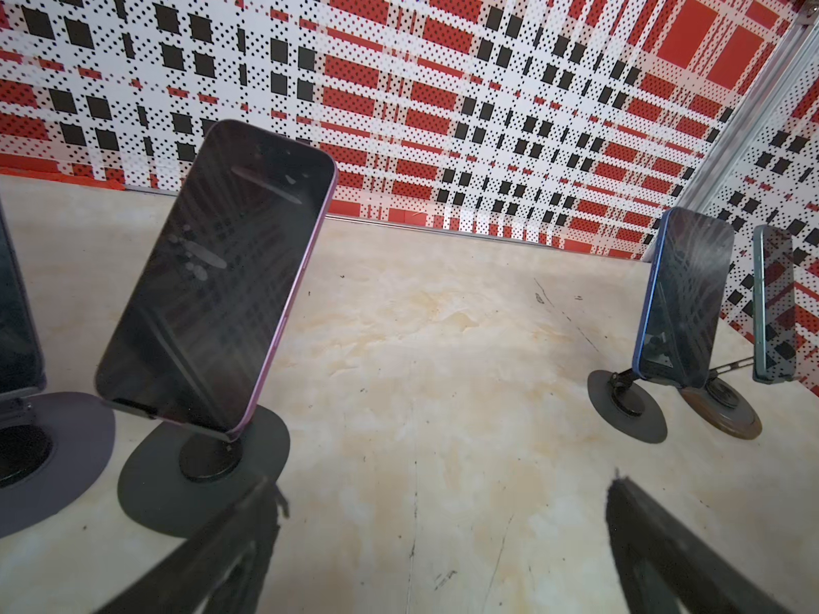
If they were matching objects, which would take up fewer pixels in this wrist-camera shot, the purple-edged phone at (184, 365) or the black phone at (692, 248)? Format: JSON Answer: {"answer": "the black phone"}
If a laser pointer held at the black phone at (692, 248) put its dot on the purple-edged phone at (184, 365), in which direction across the image was it shining, right or left? Format: JSON Answer: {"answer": "left"}
If a vertical crop line were drawn between the purple-edged phone at (184, 365) and the black phone at (692, 248), which side, right or left, should you keep to retain the purple-edged phone at (184, 365)? Format: JSON Answer: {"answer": "left"}
Is the horizontal gap from the dark grey metal stand at (184, 474) to the right edge bigger than half the image width? Format: JSON Answer: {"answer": "yes"}
